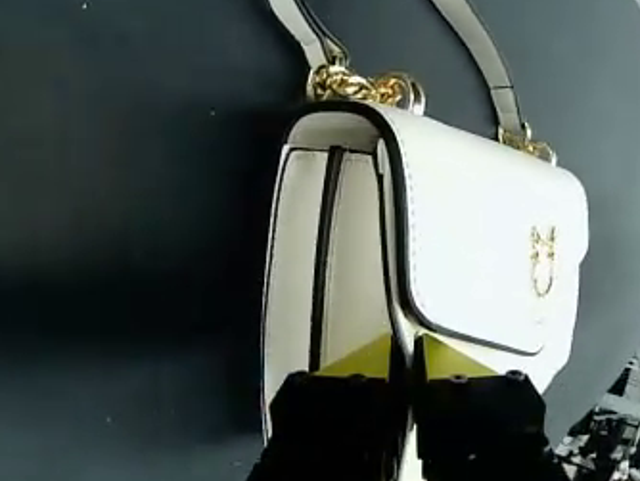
Tell me the distance from the camera to the point at [504, 94].
Answer: 21.9 centimetres.
Who is nearer to the camera, the point at [483, 389] or the point at [165, 68]?
Answer: The point at [483, 389].
whats closer to the camera the point at [227, 315] or the point at [154, 112]
Answer: The point at [154, 112].
I'd like the distance from the camera to the point at [399, 365].
Answer: 9.9 centimetres.
